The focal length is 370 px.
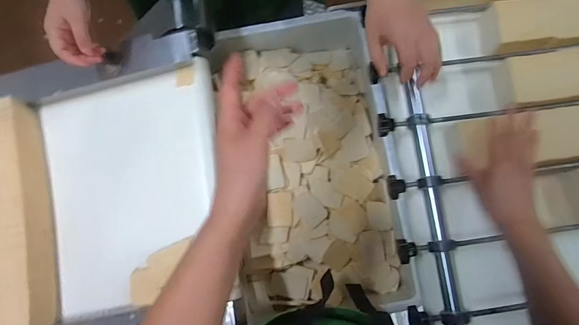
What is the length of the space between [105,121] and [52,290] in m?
0.298

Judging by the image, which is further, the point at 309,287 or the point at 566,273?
the point at 309,287

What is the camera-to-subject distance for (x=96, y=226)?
0.674 meters

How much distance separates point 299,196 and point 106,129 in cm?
40.2

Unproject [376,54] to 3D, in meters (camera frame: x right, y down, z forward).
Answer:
(0.124, -0.153, 0.514)

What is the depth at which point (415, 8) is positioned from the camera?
46.8 cm

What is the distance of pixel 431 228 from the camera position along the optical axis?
0.517 meters

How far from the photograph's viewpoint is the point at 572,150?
32.65 inches

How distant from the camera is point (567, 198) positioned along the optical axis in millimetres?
512

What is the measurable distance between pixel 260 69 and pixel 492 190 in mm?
606

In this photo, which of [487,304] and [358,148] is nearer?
[487,304]

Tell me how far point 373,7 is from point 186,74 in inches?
14.17

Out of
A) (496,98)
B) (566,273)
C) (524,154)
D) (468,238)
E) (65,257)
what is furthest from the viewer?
(65,257)

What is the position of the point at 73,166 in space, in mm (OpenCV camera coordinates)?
(-378, 8, 671)

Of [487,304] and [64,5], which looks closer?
[487,304]

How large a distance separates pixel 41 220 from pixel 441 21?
0.781 m

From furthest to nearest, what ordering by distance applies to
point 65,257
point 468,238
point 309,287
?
point 309,287 → point 65,257 → point 468,238

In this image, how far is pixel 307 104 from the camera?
2.648 ft

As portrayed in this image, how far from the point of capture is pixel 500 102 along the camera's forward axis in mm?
579

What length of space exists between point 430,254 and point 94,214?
57.1cm

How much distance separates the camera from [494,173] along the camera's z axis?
0.444m

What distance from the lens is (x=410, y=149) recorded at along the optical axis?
1.841 feet

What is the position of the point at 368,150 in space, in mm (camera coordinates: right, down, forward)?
(185, -28, 837)
